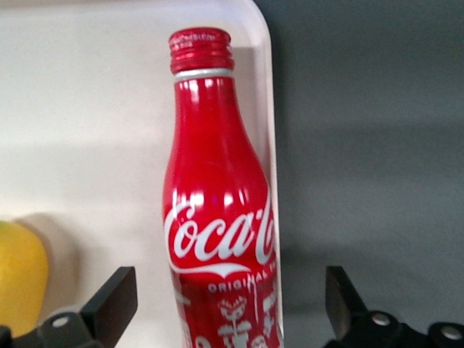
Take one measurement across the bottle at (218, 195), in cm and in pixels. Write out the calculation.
Real span ≈ 4.8 cm
Opposite edges: (163, 199), (269, 192)
Apparent span = √((269 − 163)² + (199 − 192)²) = 106 px
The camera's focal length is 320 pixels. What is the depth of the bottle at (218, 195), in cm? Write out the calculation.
Depth = focal length × real span ÷ apparent span = 320 × 4.8 ÷ 106 = 14.5 cm
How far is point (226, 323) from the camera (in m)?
0.139
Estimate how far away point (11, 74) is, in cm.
17.9
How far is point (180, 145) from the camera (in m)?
0.141
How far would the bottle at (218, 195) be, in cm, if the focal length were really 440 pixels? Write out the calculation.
Depth = focal length × real span ÷ apparent span = 440 × 4.8 ÷ 106 = 19.9 cm
